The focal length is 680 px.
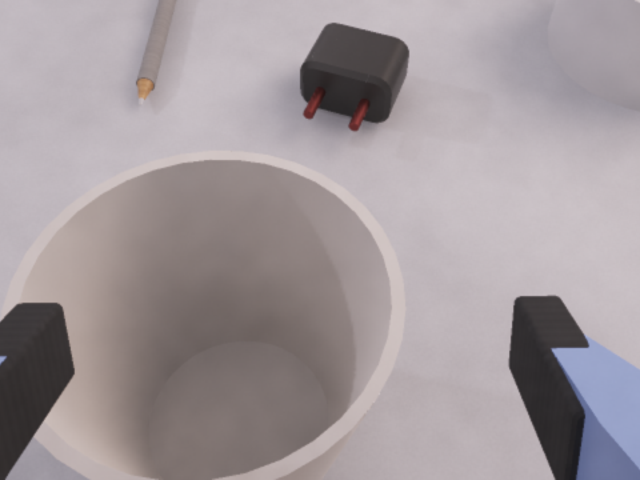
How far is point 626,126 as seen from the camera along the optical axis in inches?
11.25

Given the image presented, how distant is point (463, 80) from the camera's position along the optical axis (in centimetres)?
30.2

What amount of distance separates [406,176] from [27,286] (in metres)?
0.16

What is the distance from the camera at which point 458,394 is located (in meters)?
0.21

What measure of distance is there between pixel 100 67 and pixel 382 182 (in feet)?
0.45

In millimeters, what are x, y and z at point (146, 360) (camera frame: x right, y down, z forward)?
(-50, 35, 201)

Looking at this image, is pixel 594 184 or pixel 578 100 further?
pixel 578 100

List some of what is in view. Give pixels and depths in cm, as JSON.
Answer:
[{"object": "charger", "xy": [354, 74], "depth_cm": 26.8}, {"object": "cup", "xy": [215, 320], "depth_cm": 21.2}]

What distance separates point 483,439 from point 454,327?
0.04m

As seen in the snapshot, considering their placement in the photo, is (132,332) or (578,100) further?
(578,100)

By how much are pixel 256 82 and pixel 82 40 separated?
84mm

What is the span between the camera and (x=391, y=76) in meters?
0.27

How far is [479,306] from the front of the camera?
233 mm

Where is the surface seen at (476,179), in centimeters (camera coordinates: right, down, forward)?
(6.2, -2.4, 26.7)

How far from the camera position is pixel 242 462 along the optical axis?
7.80 inches

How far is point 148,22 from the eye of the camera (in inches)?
12.76

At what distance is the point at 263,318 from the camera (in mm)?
212

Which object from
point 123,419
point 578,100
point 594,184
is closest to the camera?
point 123,419
